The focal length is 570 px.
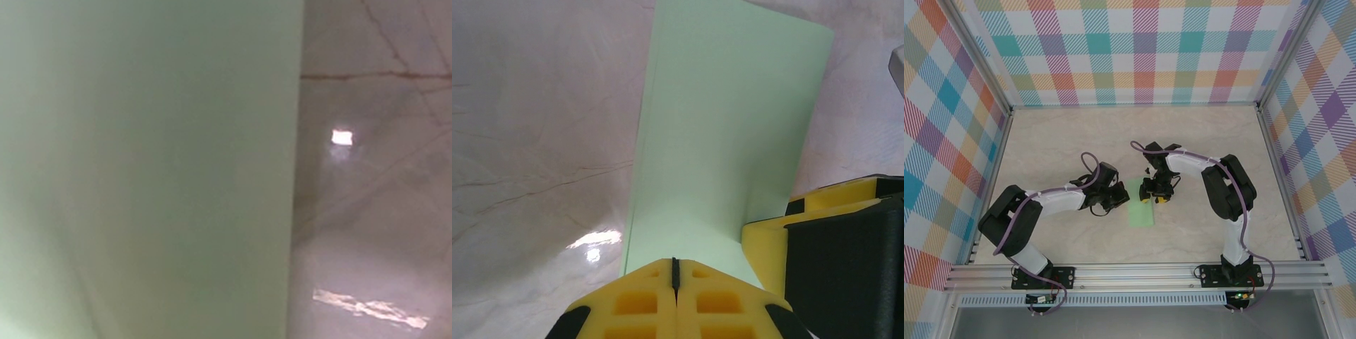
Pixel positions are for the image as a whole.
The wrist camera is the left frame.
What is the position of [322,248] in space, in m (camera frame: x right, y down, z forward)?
(0.013, 0.010, 0.073)

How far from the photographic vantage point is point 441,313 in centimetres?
7.3

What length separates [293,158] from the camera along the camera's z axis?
67 mm

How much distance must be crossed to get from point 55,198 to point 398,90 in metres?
0.050

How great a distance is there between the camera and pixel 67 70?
2.74 inches

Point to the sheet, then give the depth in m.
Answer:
(55,129), 0.075 m

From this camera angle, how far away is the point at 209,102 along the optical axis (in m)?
0.065

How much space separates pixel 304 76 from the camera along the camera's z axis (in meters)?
0.060

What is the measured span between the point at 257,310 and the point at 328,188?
0.080 feet

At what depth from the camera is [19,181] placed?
8.3cm

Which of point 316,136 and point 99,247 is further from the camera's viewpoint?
point 99,247

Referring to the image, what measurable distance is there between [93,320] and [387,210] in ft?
0.175

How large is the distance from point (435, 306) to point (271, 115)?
3.4 centimetres

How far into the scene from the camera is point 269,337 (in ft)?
0.280

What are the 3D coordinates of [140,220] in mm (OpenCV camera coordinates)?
(-12, 7, 79)

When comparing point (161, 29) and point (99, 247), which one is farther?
point (99, 247)

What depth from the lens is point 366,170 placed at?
6.4cm
